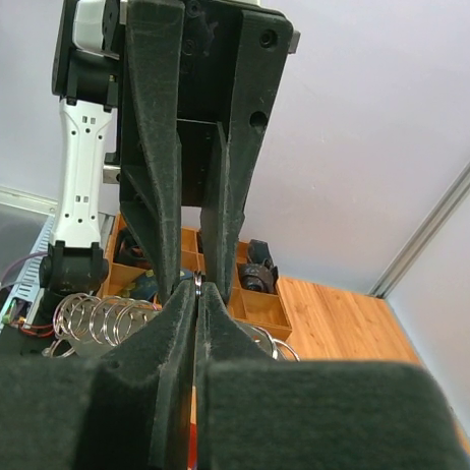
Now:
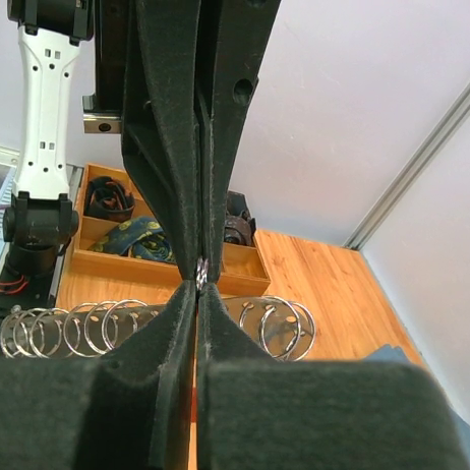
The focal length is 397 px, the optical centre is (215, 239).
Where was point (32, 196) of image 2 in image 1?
[67, 245]
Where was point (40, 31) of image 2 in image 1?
[78, 102]
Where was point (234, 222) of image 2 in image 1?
[256, 270]
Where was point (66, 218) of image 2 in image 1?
[97, 265]
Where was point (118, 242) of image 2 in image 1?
[144, 289]
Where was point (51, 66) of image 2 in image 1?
[87, 130]
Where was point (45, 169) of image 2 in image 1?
[79, 220]
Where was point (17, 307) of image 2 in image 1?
[47, 350]
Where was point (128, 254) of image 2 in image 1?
[153, 300]
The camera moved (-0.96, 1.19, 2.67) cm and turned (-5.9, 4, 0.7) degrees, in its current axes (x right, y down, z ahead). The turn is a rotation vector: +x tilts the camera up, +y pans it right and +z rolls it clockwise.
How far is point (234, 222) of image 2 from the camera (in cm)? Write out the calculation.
In image 1: (256, 270)
Lens distortion: small
Corrected for the turn = (256, 270) rotated by (5.9, -4, -0.7) degrees = (228, 229)
Disparity in y = 229 − 222 = 7 px, too small to triangulate
Estimated depth ≈ 76.3 cm
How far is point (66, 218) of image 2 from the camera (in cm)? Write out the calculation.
In image 1: (97, 265)
Lens distortion: small
Corrected for the turn = (97, 265) rotated by (5.9, -4, -0.7) degrees = (66, 226)
Disparity in y = 226 − 218 = 8 px, too small to triangulate
Estimated depth ≈ 51.6 cm
